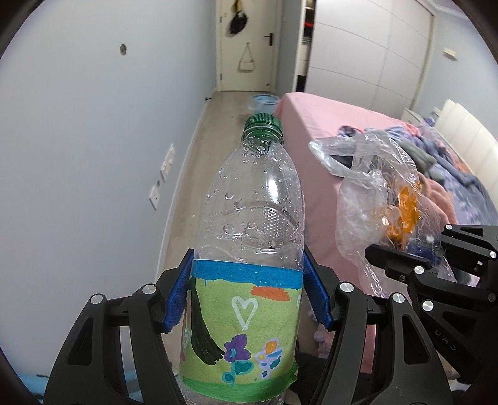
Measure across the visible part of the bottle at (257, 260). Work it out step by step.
Actual size ≈ 5.7 cm
Endpoints: (194, 256), (302, 263)
Size in pixels = √((302 − 194)² + (263 − 256)²) = 108 px
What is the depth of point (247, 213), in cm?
9.9
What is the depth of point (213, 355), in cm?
6.7
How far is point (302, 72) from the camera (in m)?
1.64
